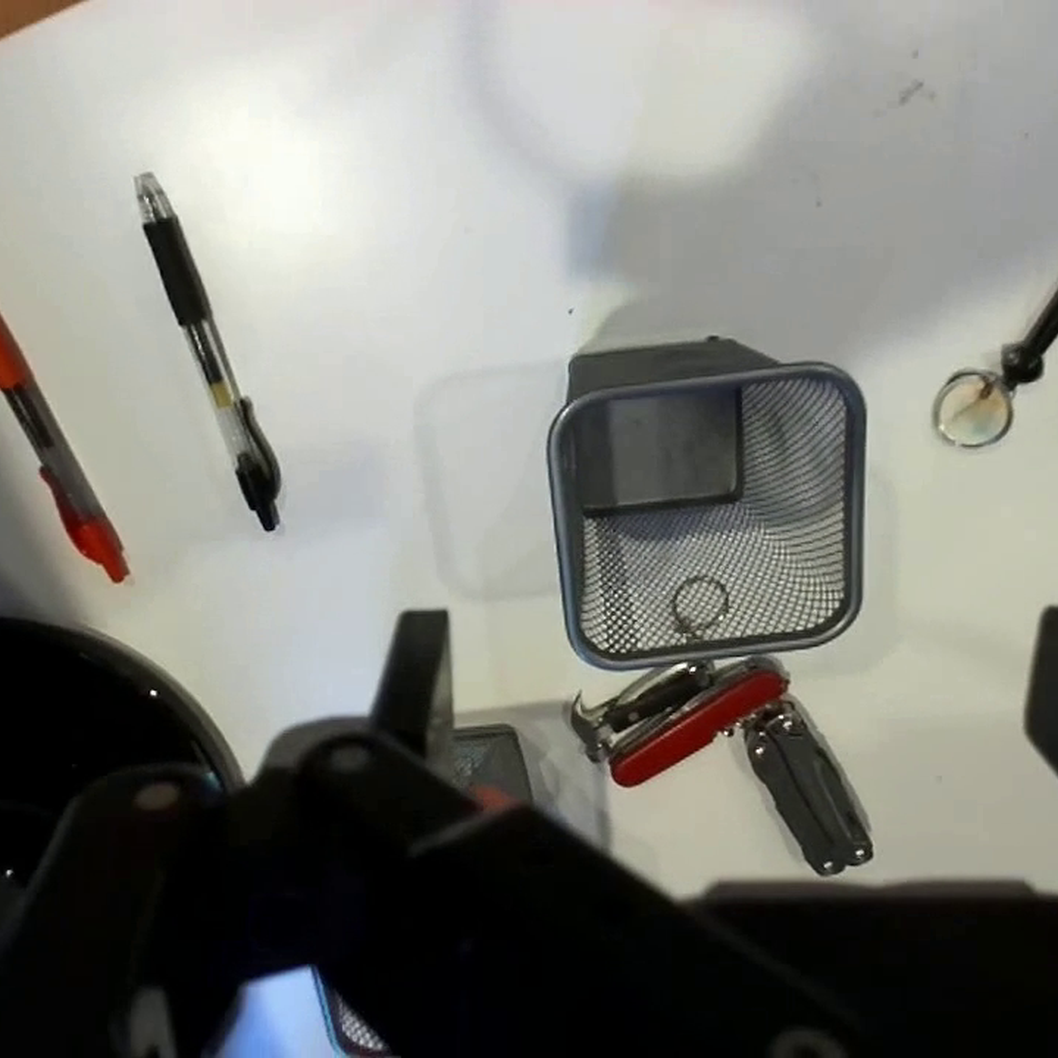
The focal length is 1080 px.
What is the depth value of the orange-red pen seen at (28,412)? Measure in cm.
~41.9 cm

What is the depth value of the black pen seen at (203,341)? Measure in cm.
~41.2 cm

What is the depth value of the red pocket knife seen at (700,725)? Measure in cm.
~47.6 cm

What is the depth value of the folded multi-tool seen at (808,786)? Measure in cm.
~49.4 cm

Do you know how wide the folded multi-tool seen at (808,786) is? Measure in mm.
~36 mm

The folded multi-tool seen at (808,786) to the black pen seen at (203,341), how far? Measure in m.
~0.326 m

